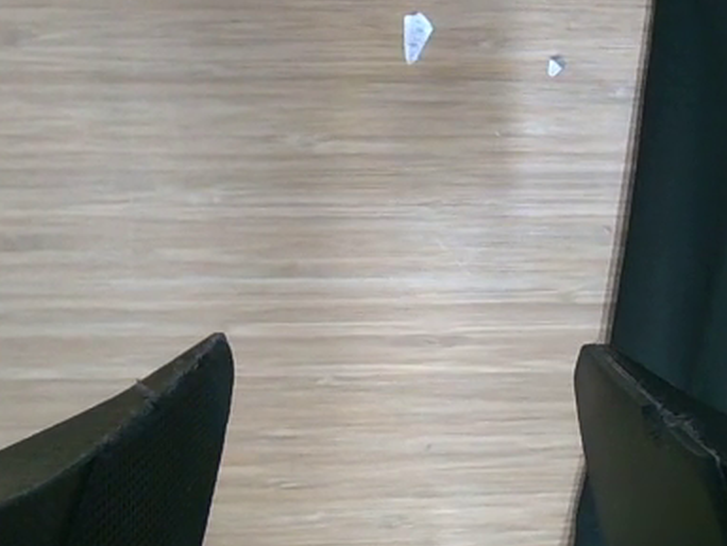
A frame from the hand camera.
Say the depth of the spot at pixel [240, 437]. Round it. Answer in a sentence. That's 29 centimeters.
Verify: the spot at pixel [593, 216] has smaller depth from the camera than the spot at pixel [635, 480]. nope
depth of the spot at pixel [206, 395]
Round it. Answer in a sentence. It's about 13 centimeters away.
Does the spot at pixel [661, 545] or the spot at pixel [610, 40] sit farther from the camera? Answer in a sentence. The spot at pixel [610, 40], it's more distant.
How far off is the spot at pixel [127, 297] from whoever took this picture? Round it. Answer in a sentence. The camera is 27 centimeters from the spot at pixel [127, 297].
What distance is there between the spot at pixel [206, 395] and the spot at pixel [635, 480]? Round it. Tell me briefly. Just about 7 centimeters.
